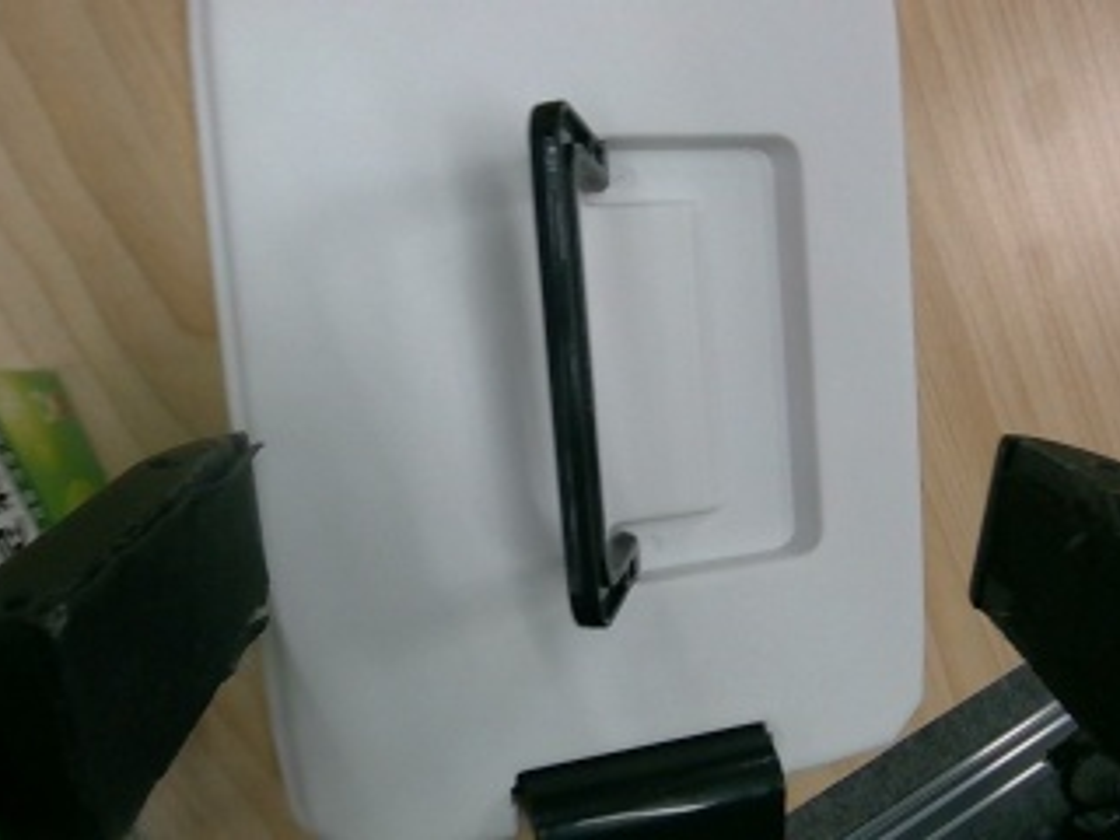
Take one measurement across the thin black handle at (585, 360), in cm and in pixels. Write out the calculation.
True size ≈ 10.4 cm
Opposite edges: (564, 101), (607, 625)
Apparent size = sqrt((607 - 564)^2 + (625 - 101)^2) = 526 px
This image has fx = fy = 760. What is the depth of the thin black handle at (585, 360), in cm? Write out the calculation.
Distance from the camera = focal length * true size / apparent size = 760 * 10.4 / 526 = 15.0 cm
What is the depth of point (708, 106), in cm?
19.0
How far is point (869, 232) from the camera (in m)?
0.20
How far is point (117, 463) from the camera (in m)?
0.19
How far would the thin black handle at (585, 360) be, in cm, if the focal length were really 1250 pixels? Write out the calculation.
Distance from the camera = focal length * true size / apparent size = 1250 * 10.4 / 526 = 24.7 cm
